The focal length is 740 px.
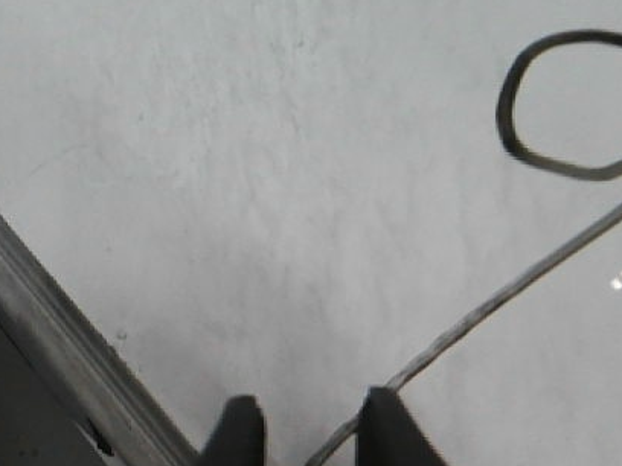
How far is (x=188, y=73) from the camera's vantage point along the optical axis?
21.7cm

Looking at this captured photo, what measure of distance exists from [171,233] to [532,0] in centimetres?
11.7

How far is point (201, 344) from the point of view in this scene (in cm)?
21.8

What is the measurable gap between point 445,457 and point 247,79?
11.4 cm

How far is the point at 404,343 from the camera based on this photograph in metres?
0.191

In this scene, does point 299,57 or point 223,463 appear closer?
point 223,463

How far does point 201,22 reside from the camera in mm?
214

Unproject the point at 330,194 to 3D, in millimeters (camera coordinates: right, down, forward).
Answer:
(5, -10, 199)

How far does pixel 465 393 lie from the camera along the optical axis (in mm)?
184

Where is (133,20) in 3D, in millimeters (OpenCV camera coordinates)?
(-53, -64, 225)

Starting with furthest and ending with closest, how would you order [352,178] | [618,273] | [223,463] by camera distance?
[352,178] > [618,273] > [223,463]

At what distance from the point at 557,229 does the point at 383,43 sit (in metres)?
0.063

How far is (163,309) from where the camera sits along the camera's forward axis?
22.4 centimetres

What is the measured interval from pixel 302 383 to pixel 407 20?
0.325 feet

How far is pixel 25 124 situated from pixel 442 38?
141 millimetres

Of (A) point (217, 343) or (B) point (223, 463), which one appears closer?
(B) point (223, 463)

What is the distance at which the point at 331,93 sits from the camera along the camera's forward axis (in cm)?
19.8

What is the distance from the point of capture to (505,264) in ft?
0.588

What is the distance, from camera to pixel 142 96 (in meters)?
0.224

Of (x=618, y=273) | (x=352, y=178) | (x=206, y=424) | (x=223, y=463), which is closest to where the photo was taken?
(x=223, y=463)

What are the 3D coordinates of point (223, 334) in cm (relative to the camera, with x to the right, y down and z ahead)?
(-2.5, 2.9, 21.4)

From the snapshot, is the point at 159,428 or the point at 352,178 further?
the point at 159,428

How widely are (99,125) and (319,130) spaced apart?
2.96 inches
